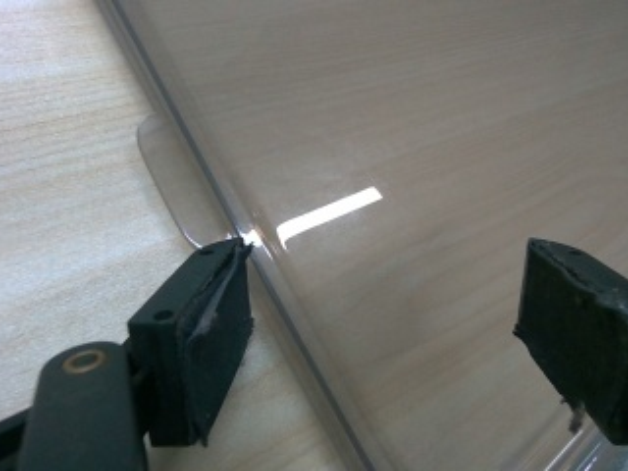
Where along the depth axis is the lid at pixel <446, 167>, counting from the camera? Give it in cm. 17.1
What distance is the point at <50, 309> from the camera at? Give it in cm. 11.9
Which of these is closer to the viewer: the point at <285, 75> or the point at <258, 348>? point at <258, 348>
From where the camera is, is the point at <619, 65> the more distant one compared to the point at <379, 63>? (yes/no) Yes.
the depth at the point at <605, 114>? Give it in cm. 21.5
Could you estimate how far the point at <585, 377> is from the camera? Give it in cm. 7.1
